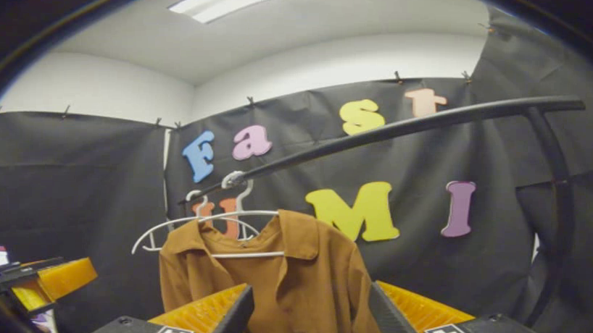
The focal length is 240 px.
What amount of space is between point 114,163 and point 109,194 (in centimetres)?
22.4

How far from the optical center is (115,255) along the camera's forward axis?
3.125 feet

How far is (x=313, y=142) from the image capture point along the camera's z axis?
124.5 cm

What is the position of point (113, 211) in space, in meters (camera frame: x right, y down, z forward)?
(-1.045, 0.202, 1.047)

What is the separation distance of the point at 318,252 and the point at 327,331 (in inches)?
6.60

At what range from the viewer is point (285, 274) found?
1.223 ft

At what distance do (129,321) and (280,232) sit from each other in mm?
364

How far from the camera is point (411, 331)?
6.7 centimetres

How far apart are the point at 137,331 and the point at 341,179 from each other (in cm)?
110.3

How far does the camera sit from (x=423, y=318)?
0.254ft

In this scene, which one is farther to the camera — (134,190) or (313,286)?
(134,190)

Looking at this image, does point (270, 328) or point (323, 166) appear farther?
point (323, 166)

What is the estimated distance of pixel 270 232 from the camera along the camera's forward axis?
17.19 inches

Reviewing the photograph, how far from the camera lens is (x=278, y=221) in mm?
434

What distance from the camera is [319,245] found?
1.278 feet

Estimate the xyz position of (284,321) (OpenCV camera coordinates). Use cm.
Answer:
(-2.4, 31.4, 34.6)

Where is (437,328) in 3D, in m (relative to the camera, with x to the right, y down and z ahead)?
(0.059, 0.069, 0.062)

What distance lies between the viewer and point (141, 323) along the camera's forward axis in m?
0.07

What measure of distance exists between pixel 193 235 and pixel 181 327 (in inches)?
13.62

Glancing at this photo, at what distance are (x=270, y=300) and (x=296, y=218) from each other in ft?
0.58
